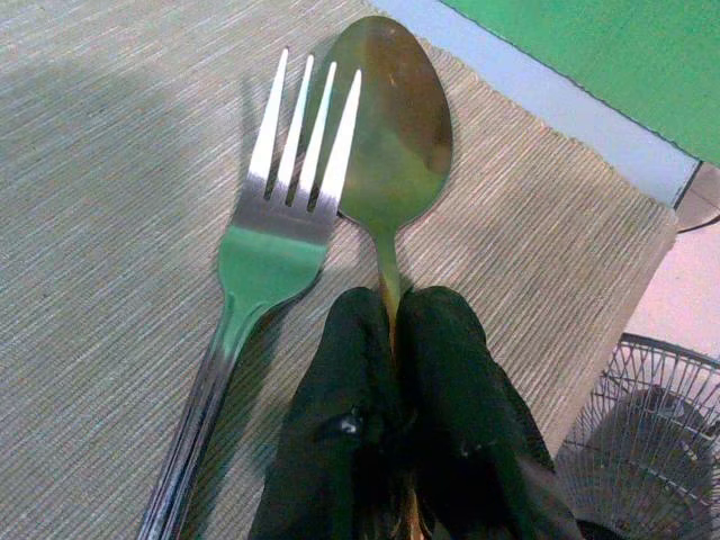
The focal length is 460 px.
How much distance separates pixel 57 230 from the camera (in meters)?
0.110

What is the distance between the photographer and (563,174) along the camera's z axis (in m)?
0.132

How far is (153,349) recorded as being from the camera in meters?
0.100

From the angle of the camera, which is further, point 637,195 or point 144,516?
point 637,195

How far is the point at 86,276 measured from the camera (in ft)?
0.347

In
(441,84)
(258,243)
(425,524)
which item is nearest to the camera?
(425,524)

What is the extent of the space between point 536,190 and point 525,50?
2.47 inches

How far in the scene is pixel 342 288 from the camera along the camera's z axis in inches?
4.33

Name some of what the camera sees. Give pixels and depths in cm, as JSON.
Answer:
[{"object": "fork", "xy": [264, 241], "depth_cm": 10.6}, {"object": "spoon", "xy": [388, 125], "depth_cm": 12.1}]

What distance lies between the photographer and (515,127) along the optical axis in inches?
5.40

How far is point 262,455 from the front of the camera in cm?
9.1

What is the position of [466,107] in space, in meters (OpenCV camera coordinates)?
(0.032, -0.048, 0.138)

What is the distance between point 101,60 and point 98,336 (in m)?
0.087

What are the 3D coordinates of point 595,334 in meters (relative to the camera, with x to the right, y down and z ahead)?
(0.058, 0.017, 0.112)

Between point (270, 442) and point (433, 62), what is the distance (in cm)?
12.0

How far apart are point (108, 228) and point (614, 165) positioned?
0.484 feet

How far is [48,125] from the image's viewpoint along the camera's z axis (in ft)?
0.404

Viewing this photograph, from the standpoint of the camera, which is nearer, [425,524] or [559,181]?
[425,524]
